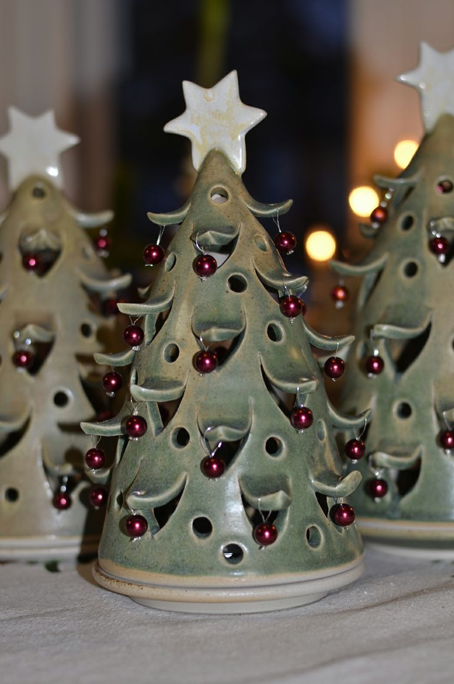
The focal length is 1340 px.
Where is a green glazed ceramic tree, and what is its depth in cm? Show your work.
Position in the image: (227, 408)
Edges: (218, 84), (231, 609)
Size in the image = sqrt((231 - 218)**2 + (609 - 84)**2) = 525 px
Real size ~ 20.2 cm
Distance = focal length * real size / size in the image = 1340 * 20.2 / 525 = 51.6 cm
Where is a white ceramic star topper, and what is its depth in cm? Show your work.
Position in the image: (216, 120)
Edges: (190, 81), (240, 172)
Size in the image = sqrt((240 - 190)**2 + (172 - 81)**2) = 104 px
Real size ~ 4.3 cm
Distance = focal length * real size / size in the image = 1340 * 4.3 / 104 = 55.4 cm
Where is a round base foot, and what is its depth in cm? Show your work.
Position in the image: (232, 591)
Edges: (101, 585), (362, 571)
Size in the image = sqrt((362 - 101)**2 + (585 - 571)**2) = 261 px
Real size ~ 9.7 cm
Distance = focal length * real size / size in the image = 1340 * 9.7 / 261 = 49.8 cm
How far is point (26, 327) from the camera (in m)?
0.577
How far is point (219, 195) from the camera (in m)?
0.544
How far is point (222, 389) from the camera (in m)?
0.513
